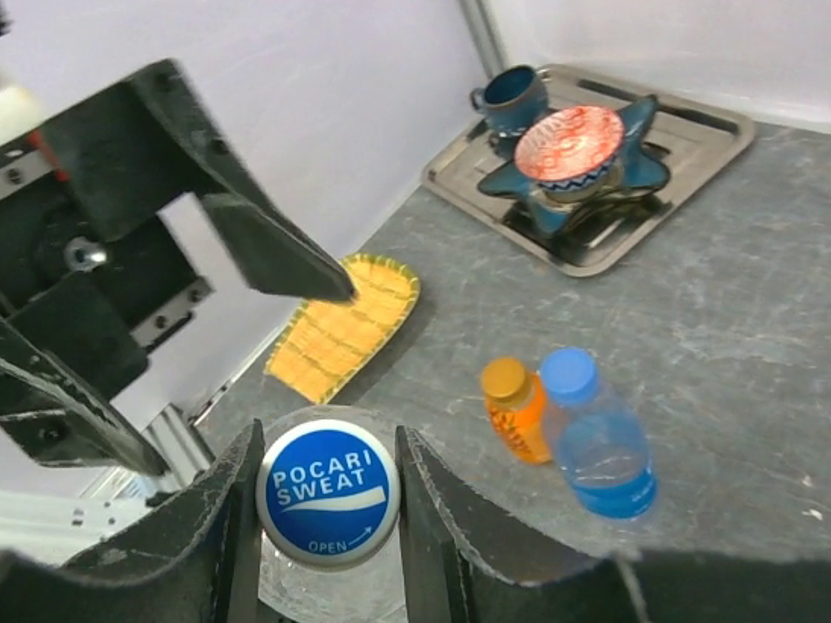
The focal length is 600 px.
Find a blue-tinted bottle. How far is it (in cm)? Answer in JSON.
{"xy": [593, 430], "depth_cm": 37.9}
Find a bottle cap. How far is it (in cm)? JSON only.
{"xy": [330, 491], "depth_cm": 11.3}
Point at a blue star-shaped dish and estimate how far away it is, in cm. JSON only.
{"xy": [643, 173], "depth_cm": 64.1}
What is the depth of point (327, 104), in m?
0.810
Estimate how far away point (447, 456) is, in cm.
61.6
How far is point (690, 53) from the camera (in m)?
0.674
